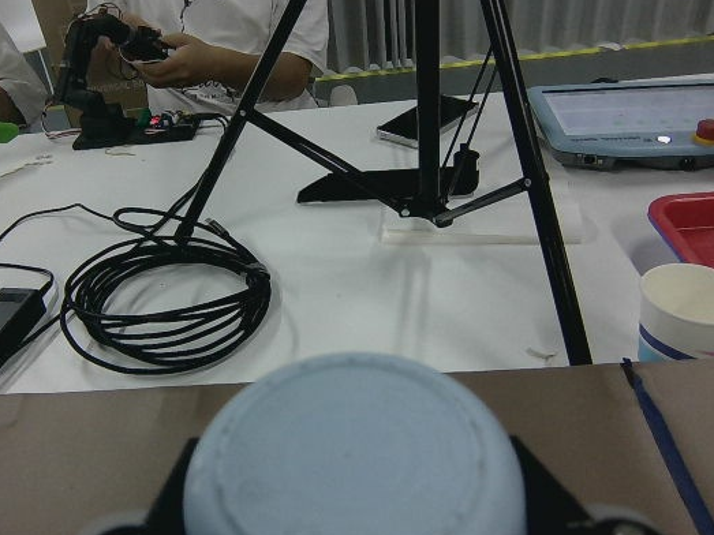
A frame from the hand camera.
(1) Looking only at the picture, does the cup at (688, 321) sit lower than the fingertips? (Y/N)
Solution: N.
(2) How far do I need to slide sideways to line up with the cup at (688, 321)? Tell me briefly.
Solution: For the cup at (688, 321): 25.5 centimetres to the right.
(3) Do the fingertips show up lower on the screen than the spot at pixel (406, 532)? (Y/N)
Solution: N.
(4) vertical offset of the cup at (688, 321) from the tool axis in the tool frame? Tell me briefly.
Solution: Shift 3.3 centimetres down.
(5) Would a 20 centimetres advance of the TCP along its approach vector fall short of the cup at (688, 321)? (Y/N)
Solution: Y
